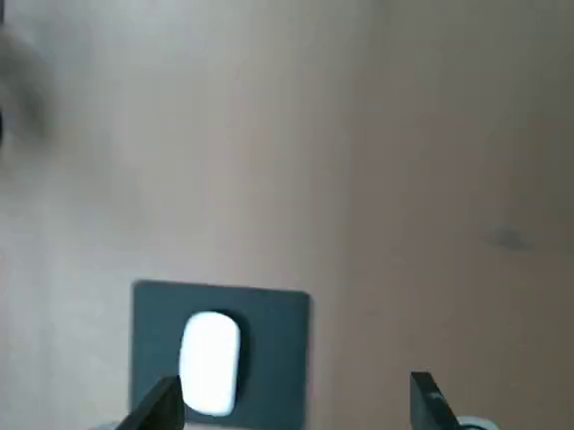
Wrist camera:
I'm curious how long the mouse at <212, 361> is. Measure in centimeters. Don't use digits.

Eleven centimetres.

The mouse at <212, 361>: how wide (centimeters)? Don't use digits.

Seven centimetres.

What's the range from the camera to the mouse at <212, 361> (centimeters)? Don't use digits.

Forty-two centimetres.

